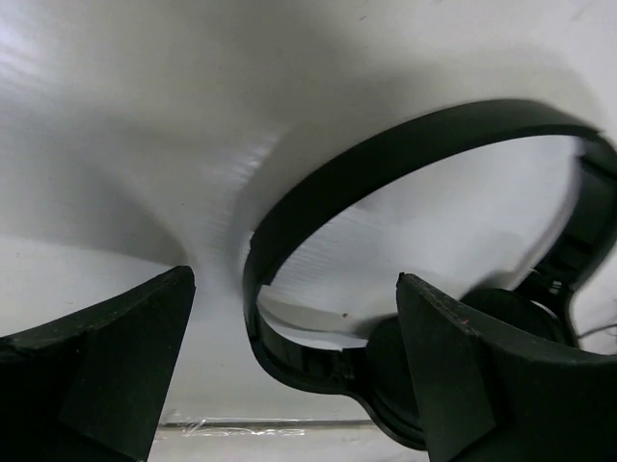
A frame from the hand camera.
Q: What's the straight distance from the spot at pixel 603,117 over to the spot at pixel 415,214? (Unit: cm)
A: 8.6 centimetres
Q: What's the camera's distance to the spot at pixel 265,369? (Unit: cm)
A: 16.3 centimetres
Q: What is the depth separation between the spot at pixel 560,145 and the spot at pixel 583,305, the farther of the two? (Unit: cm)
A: 12.7 centimetres
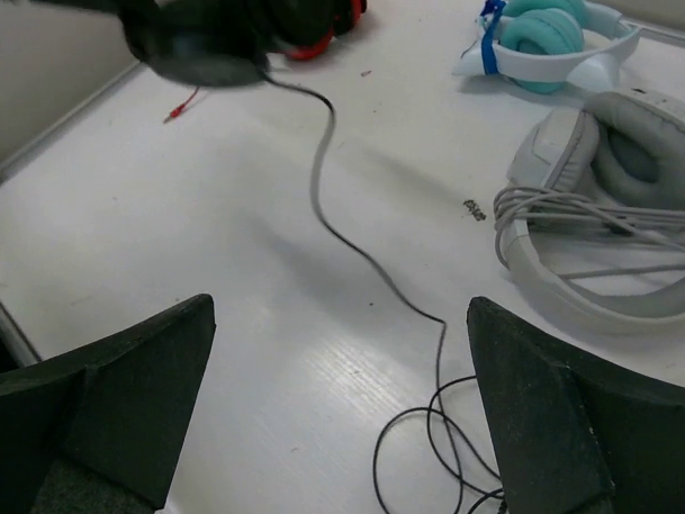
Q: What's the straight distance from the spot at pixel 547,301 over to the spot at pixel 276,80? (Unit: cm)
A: 44.8 centimetres
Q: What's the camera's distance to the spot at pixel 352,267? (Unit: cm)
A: 43.0 centimetres
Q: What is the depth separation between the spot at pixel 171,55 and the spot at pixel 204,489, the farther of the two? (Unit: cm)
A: 12.0 centimetres
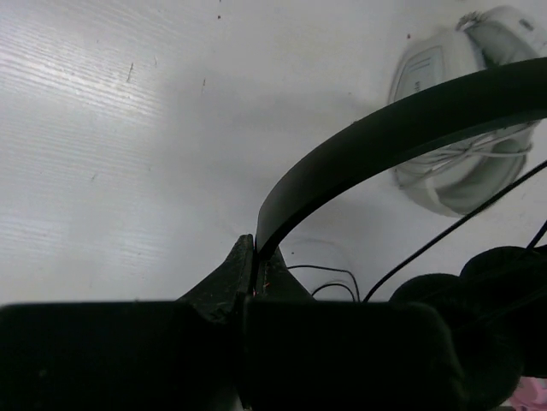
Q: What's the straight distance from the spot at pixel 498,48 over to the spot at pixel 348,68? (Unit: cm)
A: 13.4 centimetres
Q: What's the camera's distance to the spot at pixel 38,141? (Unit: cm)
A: 29.0 centimetres
